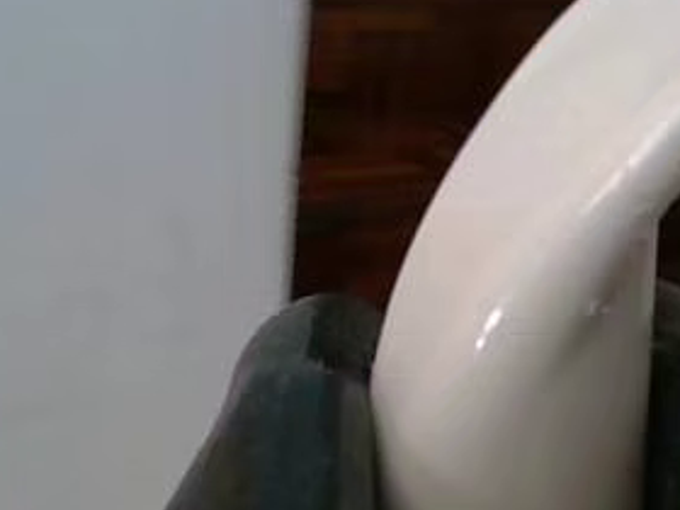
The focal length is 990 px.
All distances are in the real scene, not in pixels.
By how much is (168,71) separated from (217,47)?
0.063ft

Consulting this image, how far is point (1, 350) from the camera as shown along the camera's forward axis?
1.223ft

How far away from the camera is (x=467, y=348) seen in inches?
2.42

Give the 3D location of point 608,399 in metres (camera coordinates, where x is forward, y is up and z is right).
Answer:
(0.061, -0.009, 0.017)

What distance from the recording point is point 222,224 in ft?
1.28

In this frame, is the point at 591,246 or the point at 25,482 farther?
the point at 25,482

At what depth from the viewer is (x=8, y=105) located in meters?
0.33

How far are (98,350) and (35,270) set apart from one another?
0.146ft

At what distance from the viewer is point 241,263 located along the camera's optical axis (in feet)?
1.32

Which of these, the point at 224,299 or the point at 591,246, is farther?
the point at 224,299

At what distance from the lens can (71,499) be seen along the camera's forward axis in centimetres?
41.3

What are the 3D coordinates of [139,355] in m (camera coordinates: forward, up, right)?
(0.400, -0.042, -0.081)

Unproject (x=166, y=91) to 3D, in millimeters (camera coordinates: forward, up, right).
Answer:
(354, 56, -61)

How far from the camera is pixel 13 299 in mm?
366

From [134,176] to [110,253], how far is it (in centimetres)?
3.2

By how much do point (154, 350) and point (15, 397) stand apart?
5.6 centimetres

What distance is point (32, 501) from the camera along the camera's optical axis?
40.5 cm

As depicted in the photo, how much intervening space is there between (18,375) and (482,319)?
1.141ft

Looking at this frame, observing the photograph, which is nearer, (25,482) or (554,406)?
(554,406)

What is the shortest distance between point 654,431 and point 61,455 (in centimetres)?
37.0

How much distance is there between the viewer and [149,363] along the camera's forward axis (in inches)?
15.85
